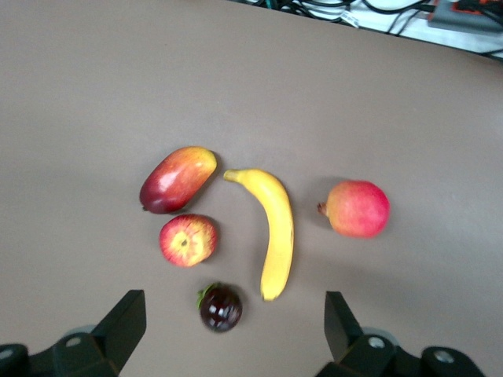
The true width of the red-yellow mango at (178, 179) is 6.3 cm.
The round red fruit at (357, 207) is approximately 7.8 cm in width.
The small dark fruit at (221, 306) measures 5.7 cm across.
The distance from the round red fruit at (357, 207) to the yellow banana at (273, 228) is 11.2 cm.
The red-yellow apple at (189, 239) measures 7.6 cm across.
